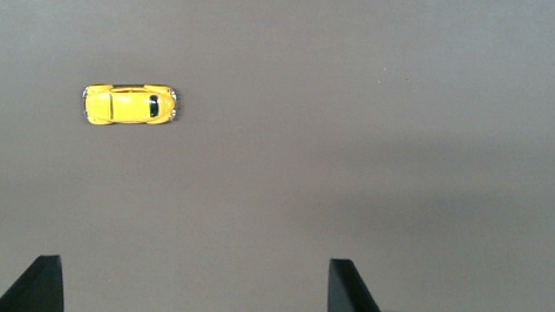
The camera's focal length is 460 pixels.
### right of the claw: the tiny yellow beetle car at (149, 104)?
No

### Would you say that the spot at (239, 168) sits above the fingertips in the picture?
Yes

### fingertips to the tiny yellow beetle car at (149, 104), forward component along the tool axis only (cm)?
36.2

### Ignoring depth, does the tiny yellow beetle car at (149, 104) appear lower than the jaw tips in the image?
No

